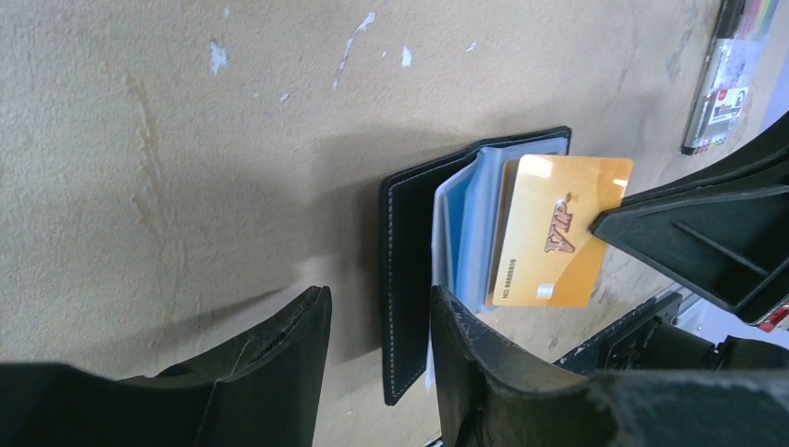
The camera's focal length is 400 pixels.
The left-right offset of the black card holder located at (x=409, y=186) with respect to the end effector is twelve millimetres right.
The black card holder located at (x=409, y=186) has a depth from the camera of one hundred sixty-two millimetres.
